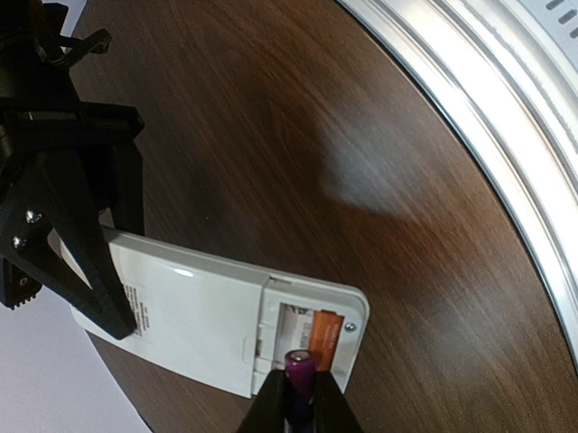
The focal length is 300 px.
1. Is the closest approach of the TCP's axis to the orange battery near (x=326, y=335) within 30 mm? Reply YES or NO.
YES.
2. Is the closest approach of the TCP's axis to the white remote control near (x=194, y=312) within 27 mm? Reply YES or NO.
NO.
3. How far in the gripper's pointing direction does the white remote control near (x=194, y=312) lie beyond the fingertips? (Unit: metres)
Approximately 0.017 m.
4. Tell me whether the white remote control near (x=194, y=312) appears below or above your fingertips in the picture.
The white remote control near (x=194, y=312) appears above the fingertips in the picture.
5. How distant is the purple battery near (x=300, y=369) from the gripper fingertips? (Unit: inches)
The purple battery near (x=300, y=369) is 0.6 in away.
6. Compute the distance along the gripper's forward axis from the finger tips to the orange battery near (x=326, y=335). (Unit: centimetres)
1.1 cm along the approach axis.
